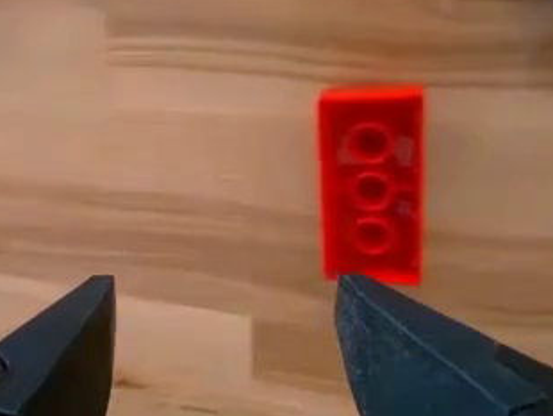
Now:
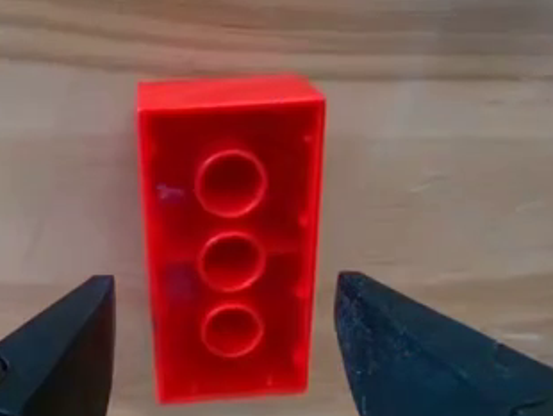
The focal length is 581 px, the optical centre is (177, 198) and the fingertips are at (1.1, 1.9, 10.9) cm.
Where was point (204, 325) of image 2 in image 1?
[353, 231]
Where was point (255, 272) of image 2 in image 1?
[386, 200]
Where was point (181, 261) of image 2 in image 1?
[339, 191]
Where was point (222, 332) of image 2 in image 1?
[365, 237]
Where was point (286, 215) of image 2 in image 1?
[406, 168]
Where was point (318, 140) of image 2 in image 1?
[423, 116]
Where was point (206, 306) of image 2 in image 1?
[354, 219]
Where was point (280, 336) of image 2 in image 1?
[403, 244]
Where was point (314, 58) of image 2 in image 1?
[446, 73]
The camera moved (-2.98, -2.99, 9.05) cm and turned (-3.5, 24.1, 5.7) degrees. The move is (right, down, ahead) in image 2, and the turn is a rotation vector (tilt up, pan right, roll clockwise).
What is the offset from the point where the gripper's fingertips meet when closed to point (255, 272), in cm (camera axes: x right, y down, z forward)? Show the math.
Same point in image 1: (386, 200)
Lens distortion: small
Corrected for the turn = (386, 200) rotated by (3.5, -24.1, -5.7) degrees = (131, 157)
Shift in x = 131 - 255 = -124 px
Pixels from centre = 131 - 177 = -46 px
Depth = (focal length * move right - pixels from centre * move ahead) / shift = (581 * (-2.98) - (-46) * 9.05) / (-124) = (-1731.38 - (-416.3)) / (-124) = -1315.08 / (-124) = 10.6 cm
Right of the camera = (x - centre x) * depth / focal length = (255 - 177) * 10.6 / 581 = 1.4 cm
Down from the camera = (y - centre y) * depth / focal length = (272 - 198) * 10.6 / 581 = 1.4 cm
Offset = (right, down, depth) - fingertips = (1.4, 1.4, 10.6) - (1.1, 1.9, 10.9) = (0.3, -0.5, -0.3) cm
Between the fingers? yes
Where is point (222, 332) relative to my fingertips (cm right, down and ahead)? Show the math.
Same point in image 1: (365, 237)
Lens distortion: small
Corrected for the turn = (365, 237) rotated by (3.5, -24.1, -5.7) degrees = (115, 194)
Shift in y = 194 - 332 = -138 px
Pixels from centre = 194 - 198 = -4 px
Depth = (focal length * move down - pixels from centre * move ahead) / shift = (581 * (-2.99) - (-4) * 9.05) / (-138) = (-1737.19 - (-36.2)) / (-138) = -1700.99 / (-138) = 12.3 cm
Right of the camera = (x - centre x) * depth / focal length = (222 - 177) * 12.3 / 581 = 1.0 cm
Down from the camera = (y - centre y) * depth / focal length = (332 - 198) * 12.3 / 581 = 2.8 cm
Offset = (right, down, depth) - fingertips = (1.0, 2.8, 12.3) - (1.1, 1.9, 10.9) = (-0.1, 0.9, 1.4) cm
Between the fingers? maybe
